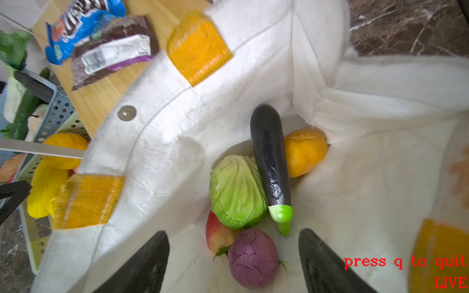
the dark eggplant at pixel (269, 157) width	0.04 m
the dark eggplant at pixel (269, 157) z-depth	0.21 m
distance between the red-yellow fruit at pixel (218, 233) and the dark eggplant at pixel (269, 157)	0.13 m
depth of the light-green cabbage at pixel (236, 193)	0.20 m
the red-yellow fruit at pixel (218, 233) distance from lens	0.24 m
